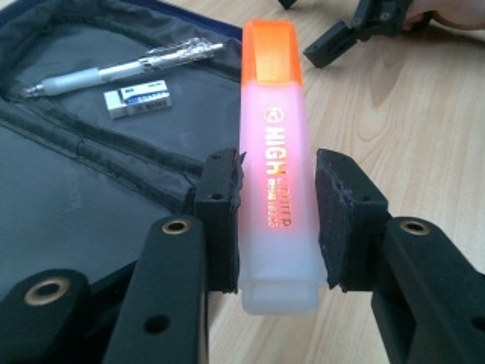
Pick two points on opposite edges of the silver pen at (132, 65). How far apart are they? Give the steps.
Physical size ≈ 14.6 cm
Edges: (21, 94), (215, 44)
Apparent size = √((215 - 21)² + (94 - 44)²) = 200 px
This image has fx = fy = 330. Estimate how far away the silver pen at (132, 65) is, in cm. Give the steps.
Depth = focal length × physical size / apparent size = 330 × 14.6 / 200 = 24.1 cm
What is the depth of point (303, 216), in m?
0.102
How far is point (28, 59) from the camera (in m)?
0.248
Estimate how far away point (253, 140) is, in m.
0.121
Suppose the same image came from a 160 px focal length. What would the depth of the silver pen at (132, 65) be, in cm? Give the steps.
Depth = focal length × physical size / apparent size = 160 × 14.6 / 200 = 11.7 cm
